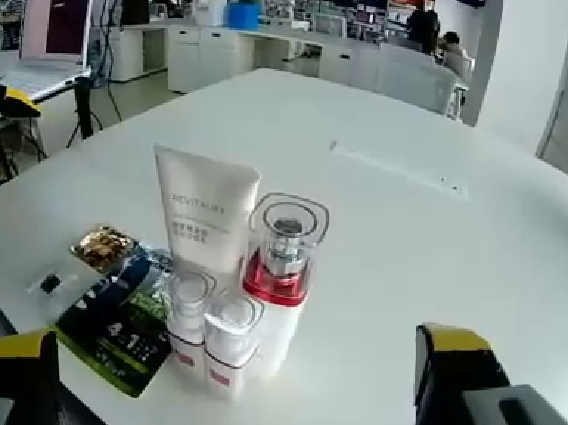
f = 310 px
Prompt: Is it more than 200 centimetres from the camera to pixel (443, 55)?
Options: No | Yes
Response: Yes

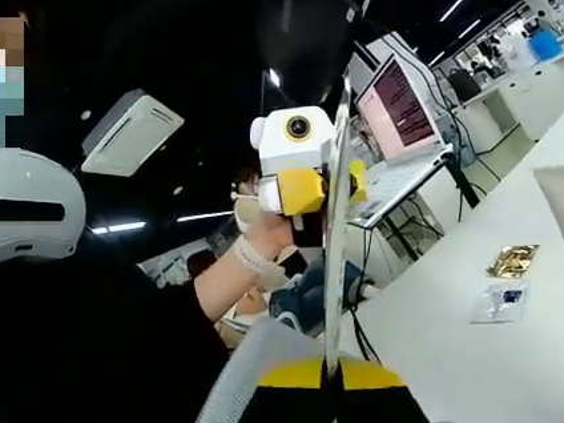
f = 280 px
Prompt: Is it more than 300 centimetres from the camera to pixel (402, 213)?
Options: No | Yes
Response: No

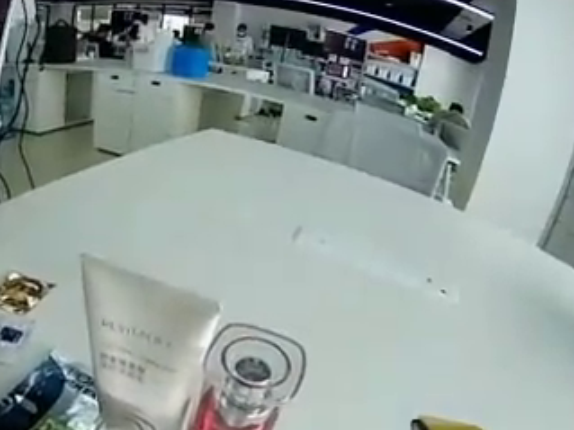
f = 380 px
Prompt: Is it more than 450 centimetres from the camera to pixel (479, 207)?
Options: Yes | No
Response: No

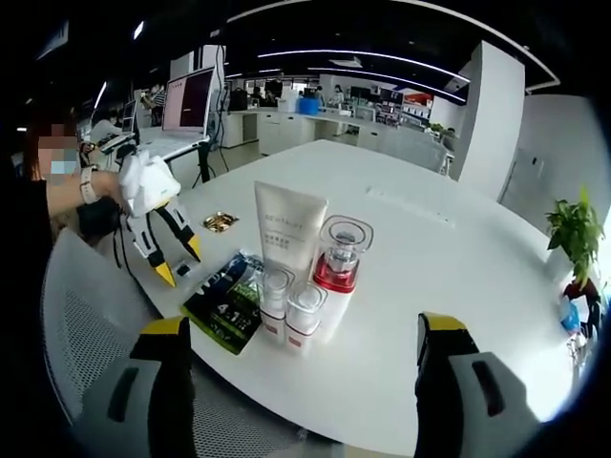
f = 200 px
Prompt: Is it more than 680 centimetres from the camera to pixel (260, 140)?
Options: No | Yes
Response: No

